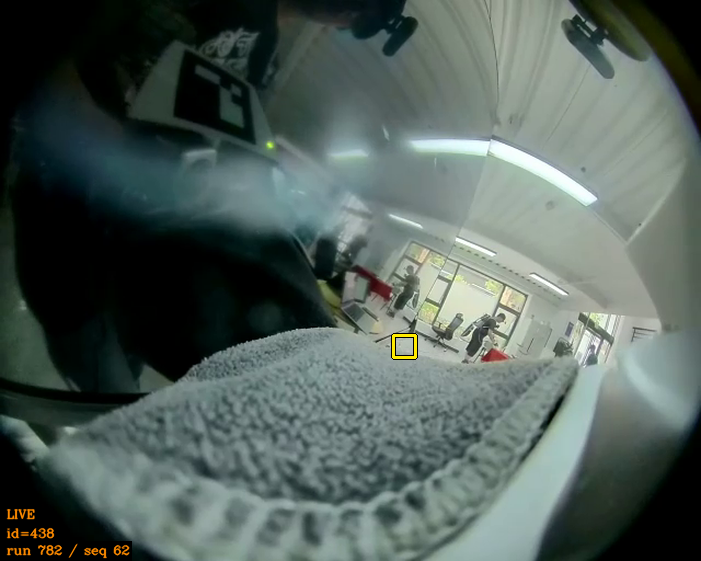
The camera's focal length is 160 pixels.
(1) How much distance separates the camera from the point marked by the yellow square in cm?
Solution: Seen from the camera, the point marked by the yellow square lies at a depth of 362 cm.
